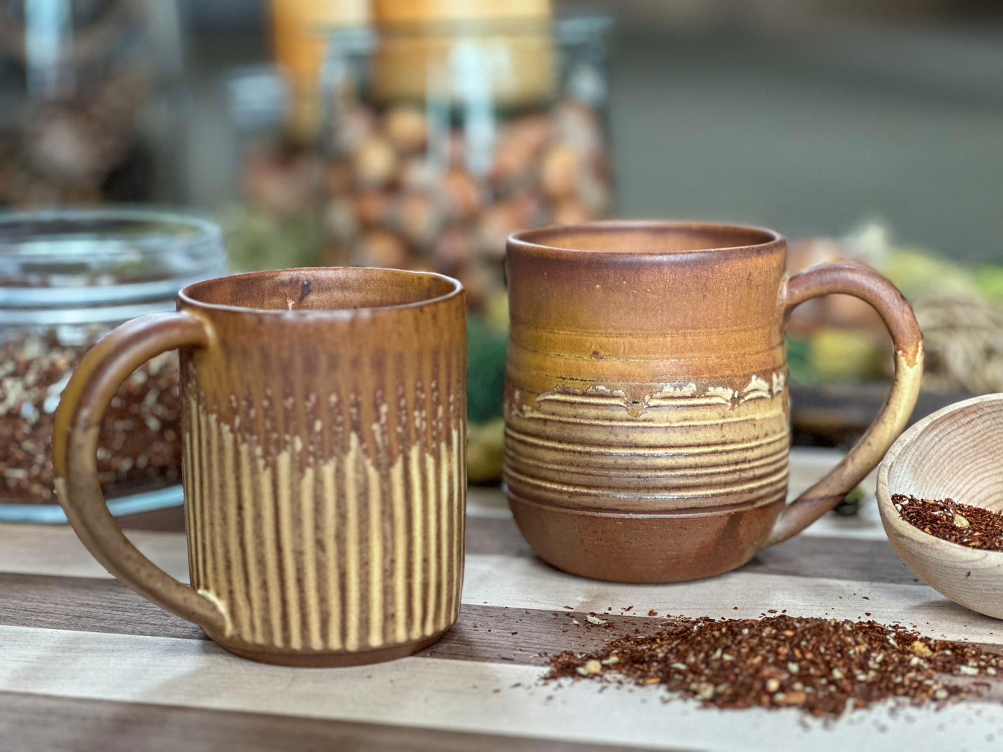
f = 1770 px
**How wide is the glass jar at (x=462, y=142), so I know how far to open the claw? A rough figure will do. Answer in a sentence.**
The real-world width of the glass jar at (x=462, y=142) is close to 14 centimetres.

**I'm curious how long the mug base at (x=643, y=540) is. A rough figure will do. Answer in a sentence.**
The longest side of the mug base at (x=643, y=540) is approximately 8 centimetres.

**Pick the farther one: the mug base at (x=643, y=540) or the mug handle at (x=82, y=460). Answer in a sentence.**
Given the mug base at (x=643, y=540) and the mug handle at (x=82, y=460), the farther one from the lens is the mug base.

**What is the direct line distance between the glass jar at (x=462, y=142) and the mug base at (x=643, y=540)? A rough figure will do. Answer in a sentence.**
The glass jar at (x=462, y=142) and the mug base at (x=643, y=540) are 32 centimetres apart.

